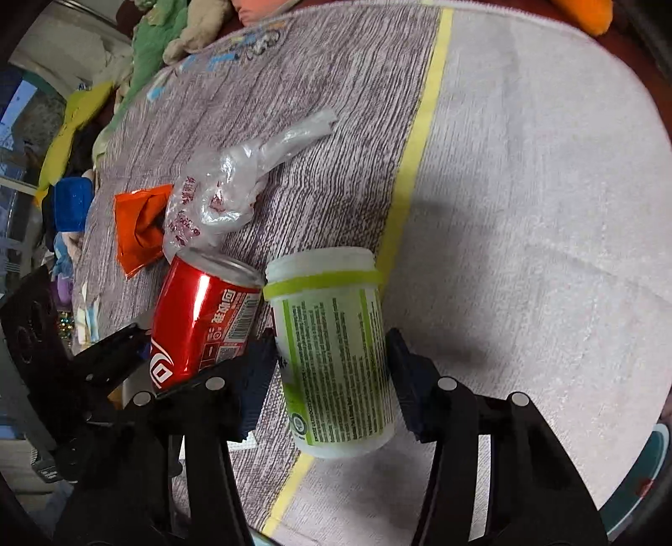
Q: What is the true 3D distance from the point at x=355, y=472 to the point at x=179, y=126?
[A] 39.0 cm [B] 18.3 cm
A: A
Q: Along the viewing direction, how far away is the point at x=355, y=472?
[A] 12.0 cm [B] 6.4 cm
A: A
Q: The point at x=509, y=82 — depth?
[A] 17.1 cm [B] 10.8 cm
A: B
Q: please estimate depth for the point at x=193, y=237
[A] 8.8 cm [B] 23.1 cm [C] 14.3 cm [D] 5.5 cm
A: C
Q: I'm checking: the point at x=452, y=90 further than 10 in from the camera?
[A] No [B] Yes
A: A
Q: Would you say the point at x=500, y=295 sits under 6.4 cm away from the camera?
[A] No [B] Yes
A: A
